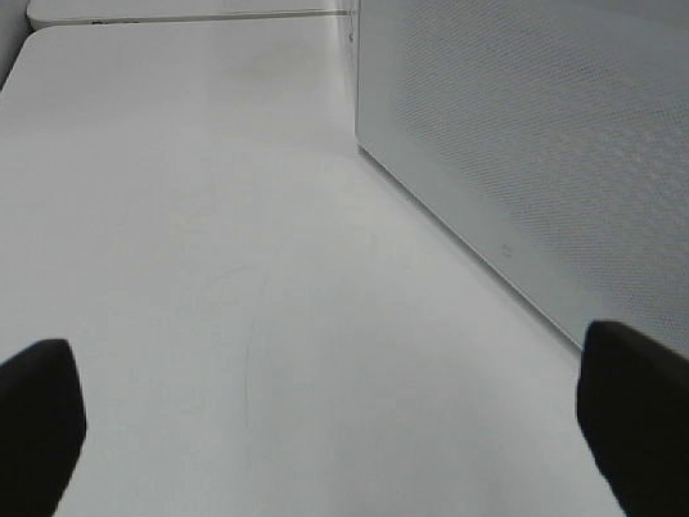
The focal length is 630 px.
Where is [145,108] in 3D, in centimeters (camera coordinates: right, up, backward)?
(-18.9, 14.3, -60.1)

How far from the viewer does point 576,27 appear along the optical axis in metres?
0.307

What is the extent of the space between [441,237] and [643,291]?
0.562 ft

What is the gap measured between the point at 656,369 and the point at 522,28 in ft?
0.909

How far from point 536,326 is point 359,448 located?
15.0 cm

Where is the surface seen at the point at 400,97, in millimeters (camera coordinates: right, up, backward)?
(41, 118, -462)

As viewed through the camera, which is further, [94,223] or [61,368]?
[94,223]

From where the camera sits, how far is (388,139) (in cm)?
50.0

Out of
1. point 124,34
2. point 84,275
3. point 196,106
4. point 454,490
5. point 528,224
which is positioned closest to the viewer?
point 454,490

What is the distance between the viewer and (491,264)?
460mm

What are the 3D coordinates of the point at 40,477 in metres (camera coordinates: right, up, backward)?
(-0.050, -0.036, -0.106)

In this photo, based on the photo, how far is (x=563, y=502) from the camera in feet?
1.185

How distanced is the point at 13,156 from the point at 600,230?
0.486 metres

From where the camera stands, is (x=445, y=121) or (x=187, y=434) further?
(x=445, y=121)

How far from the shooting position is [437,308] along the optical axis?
447mm

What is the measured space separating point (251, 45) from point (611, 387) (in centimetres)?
62.7

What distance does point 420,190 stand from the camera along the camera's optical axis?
19.52 inches

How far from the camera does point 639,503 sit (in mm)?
106

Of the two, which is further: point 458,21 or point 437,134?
point 437,134

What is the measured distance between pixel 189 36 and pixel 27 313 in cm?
36.9

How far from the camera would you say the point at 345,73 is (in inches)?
24.94

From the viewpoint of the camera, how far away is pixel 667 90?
28.2 cm

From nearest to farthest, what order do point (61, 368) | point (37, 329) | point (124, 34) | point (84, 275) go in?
point (61, 368) → point (37, 329) → point (84, 275) → point (124, 34)
